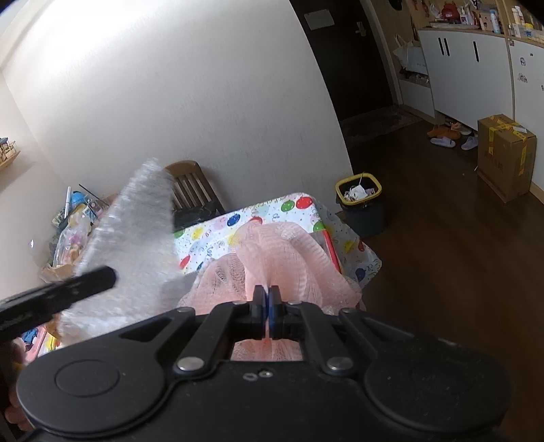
Please report the distance between the lens and the point at (134, 145).

112.1 cm

Please report the distance between the lens and the point at (203, 157).

120.9 cm

Please report the distance between the lens and the point at (384, 43).

183.2 cm

Please report the distance between the lens and the point at (245, 255).

15.4 cm

Please report the distance between the lens and the point at (285, 389).

5.2 cm

Please report the distance between the lens and the point at (308, 315).

9.2 cm

Depth estimate for the point at (291, 172), please.

129.0 cm

